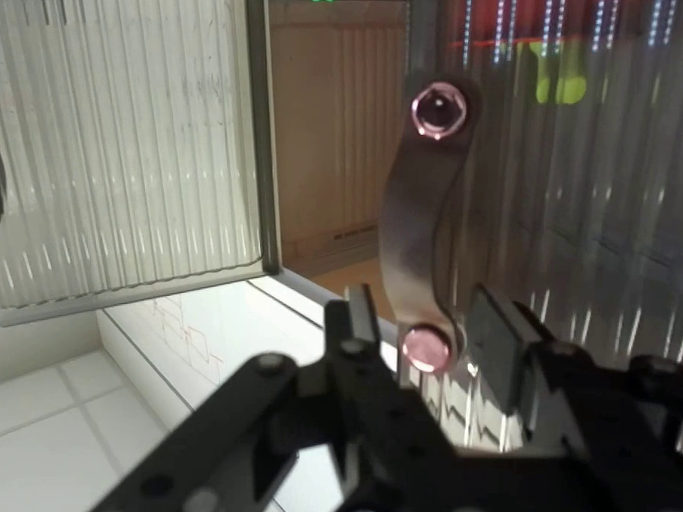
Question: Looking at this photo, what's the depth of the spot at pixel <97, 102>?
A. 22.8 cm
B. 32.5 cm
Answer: B.

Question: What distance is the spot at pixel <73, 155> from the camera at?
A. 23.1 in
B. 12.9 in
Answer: B.

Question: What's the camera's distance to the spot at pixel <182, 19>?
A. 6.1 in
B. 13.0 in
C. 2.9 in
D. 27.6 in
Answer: B.

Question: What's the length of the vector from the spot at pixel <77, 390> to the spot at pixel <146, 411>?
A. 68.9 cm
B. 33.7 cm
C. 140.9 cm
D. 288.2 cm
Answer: B.

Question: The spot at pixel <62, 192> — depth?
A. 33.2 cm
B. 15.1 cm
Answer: A.

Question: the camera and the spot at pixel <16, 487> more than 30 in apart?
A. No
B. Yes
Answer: B.

